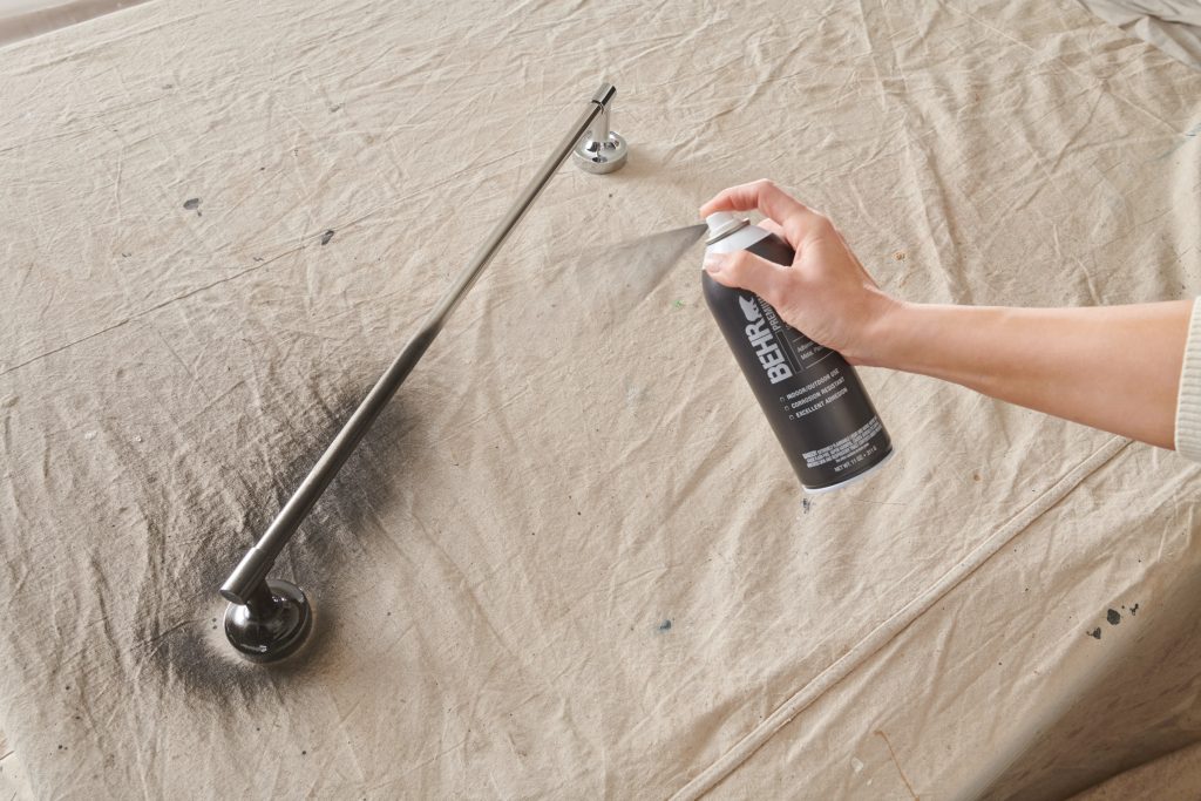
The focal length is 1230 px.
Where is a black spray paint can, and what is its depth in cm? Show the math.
Position in the image: (795, 372)
Opposite edges: (706, 218), (855, 479)
Size in the image = √((855 - 706)² + (479 - 218)²) = 301 px
True size ≈ 18.5 cm
Depth = focal length · true size / size in the image = 1230 · 18.5 / 301 = 75.6 cm
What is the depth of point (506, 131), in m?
1.105
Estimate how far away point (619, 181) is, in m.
1.075
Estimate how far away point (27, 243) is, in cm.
97.9
